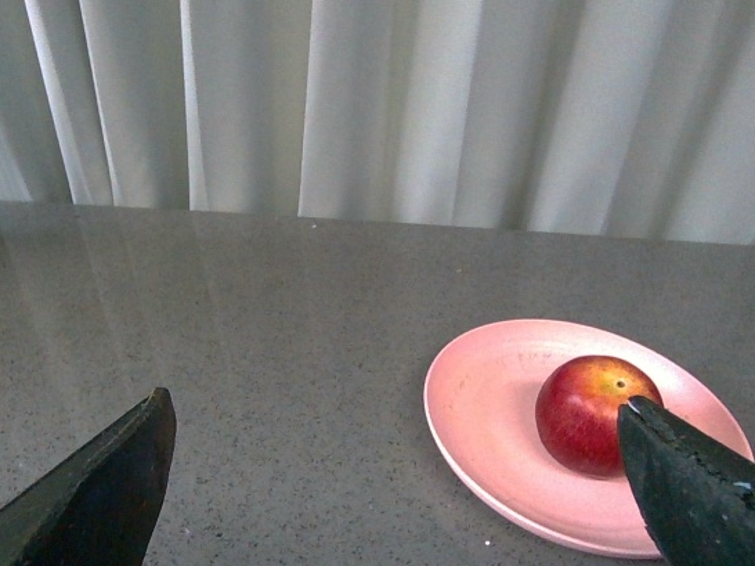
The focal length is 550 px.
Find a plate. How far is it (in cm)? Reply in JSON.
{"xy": [487, 377], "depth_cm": 46.6}
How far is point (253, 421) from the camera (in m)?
0.427
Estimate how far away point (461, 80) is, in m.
0.616
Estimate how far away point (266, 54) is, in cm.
64.7
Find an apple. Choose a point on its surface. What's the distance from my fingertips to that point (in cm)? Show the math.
Where the fingertips would meet: pixel (388, 412), depth ≈ 10.2 cm
Apple: pixel (582, 395), depth ≈ 35.8 cm
Forward = object depth - fingertip depth = 35.8 - 10.2 = 25.6 cm
Right of the fingertips ≈ 14.9 cm
Down from the fingertips ≈ 4.3 cm
Total distance = sqrt(forward^2 + right^2 + down^2) = sqrt(25.6^2 + 14.9^2 + 4.3^2) = 29.9 cm
